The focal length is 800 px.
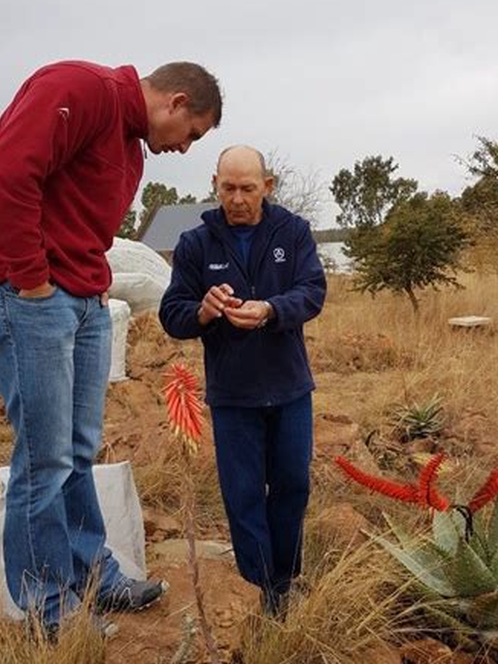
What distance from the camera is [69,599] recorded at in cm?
253

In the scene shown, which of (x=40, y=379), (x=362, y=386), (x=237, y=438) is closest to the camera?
(x=40, y=379)

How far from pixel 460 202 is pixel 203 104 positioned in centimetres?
1190

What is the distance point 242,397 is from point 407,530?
1123 millimetres

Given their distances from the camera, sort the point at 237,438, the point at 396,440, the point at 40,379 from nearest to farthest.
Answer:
the point at 40,379 → the point at 237,438 → the point at 396,440

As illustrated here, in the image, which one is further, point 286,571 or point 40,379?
point 286,571

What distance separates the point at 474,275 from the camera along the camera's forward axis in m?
17.0

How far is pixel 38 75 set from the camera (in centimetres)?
235

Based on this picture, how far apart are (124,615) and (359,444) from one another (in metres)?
2.70

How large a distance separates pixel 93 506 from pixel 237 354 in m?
0.73

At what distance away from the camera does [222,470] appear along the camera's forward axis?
112 inches

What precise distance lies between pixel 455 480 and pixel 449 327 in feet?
21.1

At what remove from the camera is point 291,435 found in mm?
2819

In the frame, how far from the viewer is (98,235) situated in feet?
8.42

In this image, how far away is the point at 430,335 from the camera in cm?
1042

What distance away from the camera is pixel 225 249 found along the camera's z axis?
9.27ft

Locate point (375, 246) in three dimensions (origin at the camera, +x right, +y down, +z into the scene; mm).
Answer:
(2074, -1408, 13062)

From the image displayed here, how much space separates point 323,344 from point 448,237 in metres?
3.82

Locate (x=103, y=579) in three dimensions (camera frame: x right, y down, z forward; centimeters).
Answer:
(-49, 83, 271)

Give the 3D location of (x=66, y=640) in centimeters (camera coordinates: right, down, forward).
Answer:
(-50, 85, 224)

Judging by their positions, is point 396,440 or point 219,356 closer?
point 219,356

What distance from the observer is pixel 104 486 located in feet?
10.3
